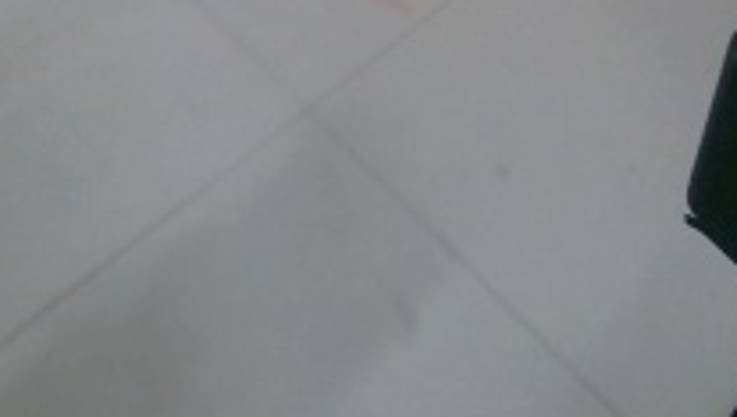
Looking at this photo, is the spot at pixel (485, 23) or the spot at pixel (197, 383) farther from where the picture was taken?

The spot at pixel (485, 23) is the farther one.

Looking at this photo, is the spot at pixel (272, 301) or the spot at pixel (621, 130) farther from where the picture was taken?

The spot at pixel (621, 130) is the farther one.

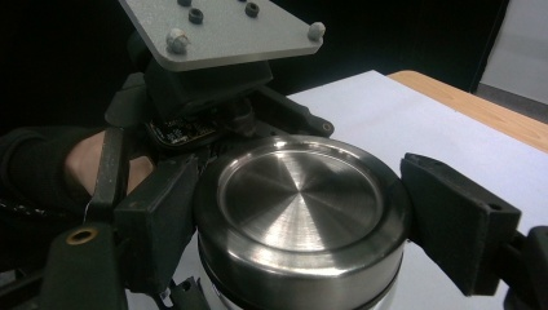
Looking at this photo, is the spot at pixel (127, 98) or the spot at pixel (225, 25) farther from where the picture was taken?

The spot at pixel (127, 98) is the farther one.

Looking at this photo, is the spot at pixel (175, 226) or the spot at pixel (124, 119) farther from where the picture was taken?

The spot at pixel (124, 119) is the farther one.

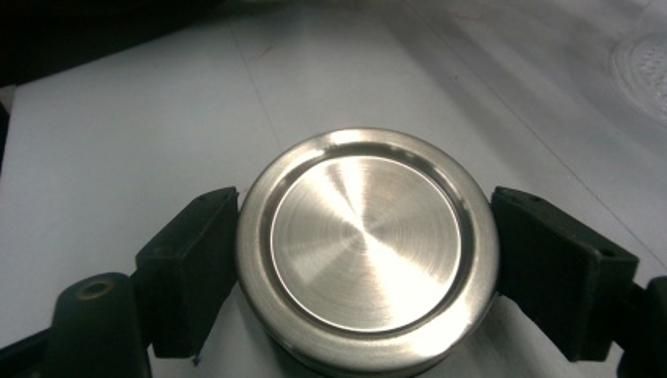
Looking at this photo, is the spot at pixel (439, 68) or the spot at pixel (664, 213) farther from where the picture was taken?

The spot at pixel (439, 68) is the farther one.

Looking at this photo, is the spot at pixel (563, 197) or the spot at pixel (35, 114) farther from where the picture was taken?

The spot at pixel (35, 114) is the farther one.

